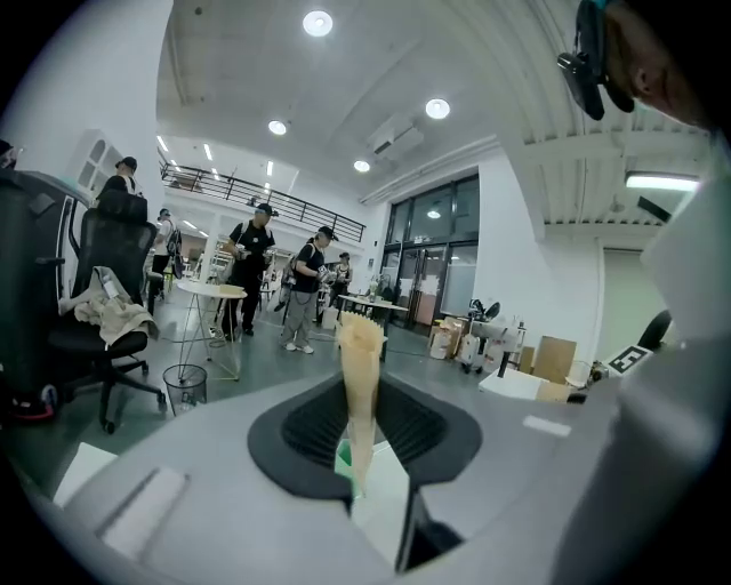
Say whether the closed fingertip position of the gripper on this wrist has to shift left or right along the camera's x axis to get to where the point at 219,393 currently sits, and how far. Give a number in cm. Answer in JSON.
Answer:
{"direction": "left", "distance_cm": 96.0}

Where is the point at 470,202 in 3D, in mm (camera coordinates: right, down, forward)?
(2722, -2270, 3723)

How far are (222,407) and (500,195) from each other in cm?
495.4

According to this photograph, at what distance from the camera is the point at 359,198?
6.504m

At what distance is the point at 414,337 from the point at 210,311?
4.148 m

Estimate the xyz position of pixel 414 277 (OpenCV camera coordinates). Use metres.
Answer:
(1.507, -0.431, 5.010)

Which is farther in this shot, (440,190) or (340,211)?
(340,211)

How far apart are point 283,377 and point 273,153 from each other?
21.590ft

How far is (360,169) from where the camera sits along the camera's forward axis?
4849 millimetres

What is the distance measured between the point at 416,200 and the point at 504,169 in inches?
117.05

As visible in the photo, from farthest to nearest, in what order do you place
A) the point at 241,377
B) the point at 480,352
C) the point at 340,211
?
the point at 340,211 > the point at 480,352 > the point at 241,377

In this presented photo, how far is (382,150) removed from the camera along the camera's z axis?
12.751ft

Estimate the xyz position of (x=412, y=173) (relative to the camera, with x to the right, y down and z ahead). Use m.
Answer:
(1.482, -3.552, 4.481)

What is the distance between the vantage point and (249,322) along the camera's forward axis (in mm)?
2001

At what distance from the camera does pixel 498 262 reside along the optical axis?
9.053 feet

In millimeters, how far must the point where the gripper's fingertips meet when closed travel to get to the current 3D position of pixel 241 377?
1520

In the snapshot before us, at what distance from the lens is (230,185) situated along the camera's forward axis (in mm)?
4253

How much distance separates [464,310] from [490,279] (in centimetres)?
101.8

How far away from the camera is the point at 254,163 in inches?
192.60

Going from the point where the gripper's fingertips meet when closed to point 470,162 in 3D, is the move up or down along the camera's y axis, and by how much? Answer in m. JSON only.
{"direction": "up", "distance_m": 3.256}

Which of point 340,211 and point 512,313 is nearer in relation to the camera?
point 512,313

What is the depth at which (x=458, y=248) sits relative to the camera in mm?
3937

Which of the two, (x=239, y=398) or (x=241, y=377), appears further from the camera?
(x=241, y=377)

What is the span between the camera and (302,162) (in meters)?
4.945

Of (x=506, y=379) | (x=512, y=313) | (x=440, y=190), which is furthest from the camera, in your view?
(x=440, y=190)

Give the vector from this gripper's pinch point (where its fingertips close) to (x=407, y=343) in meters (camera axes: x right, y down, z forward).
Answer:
(0.870, 0.988, 3.219)

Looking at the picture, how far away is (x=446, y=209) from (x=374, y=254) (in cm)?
278.0
